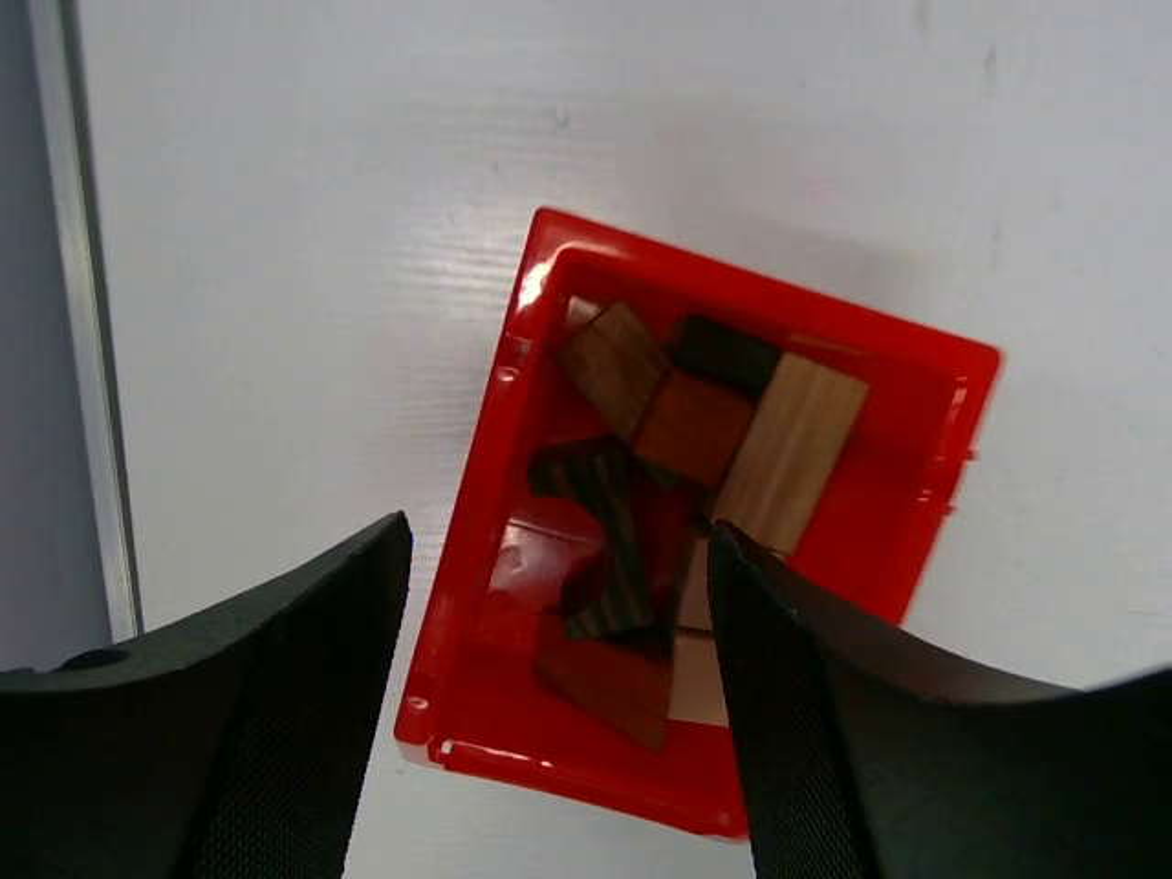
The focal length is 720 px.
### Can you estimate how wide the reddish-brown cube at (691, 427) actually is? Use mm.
31 millimeters

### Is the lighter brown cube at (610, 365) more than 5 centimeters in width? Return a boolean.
false

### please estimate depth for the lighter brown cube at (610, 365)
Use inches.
9.2 inches

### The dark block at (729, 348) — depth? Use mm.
221 millimeters

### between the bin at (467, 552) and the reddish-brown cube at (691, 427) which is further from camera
the reddish-brown cube

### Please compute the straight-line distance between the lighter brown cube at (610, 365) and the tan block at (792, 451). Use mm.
63 millimeters

